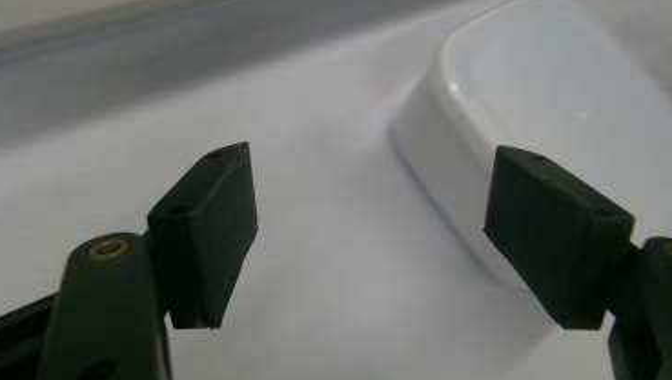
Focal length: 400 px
what's the real distance point (509, 235) to the point at (560, 110)
Reply in plain English.

roughly 3.7 in

Which is farther away in this picture, point (556, 235) or point (292, 282)? Reply in plain English.

My answer is point (292, 282).

What's the range from the camera to the point at (560, 110)? Reply in plain English.

6.4 in from the camera.

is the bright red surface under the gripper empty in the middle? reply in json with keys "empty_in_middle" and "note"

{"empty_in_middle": true, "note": "the surface is actually whitish grey, not bright red"}

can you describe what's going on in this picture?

two dark gripper fingers are held open over a plain pale surface. a smooth, glossy white object with rounded corners sits on the right, partly behind one of the fingers. the edge of another pale thing shows at the top left.

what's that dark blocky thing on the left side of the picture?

it's one of the gripper's fingers.

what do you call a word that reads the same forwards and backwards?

it's called a palindrome, like "level".

